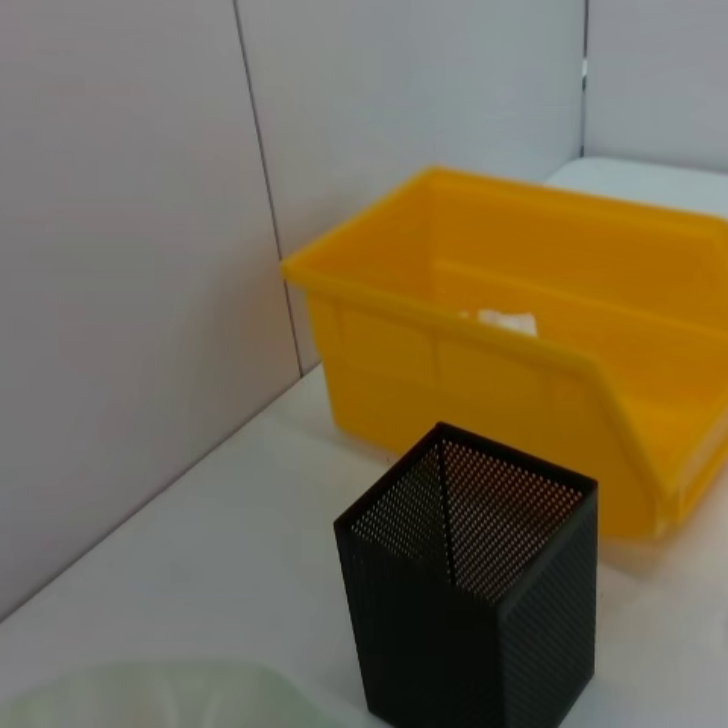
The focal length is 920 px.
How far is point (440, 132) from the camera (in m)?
0.653
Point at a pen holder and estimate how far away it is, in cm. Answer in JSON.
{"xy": [467, 552], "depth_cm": 40.5}
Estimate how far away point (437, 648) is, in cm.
33.1
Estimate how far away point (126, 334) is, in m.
0.478
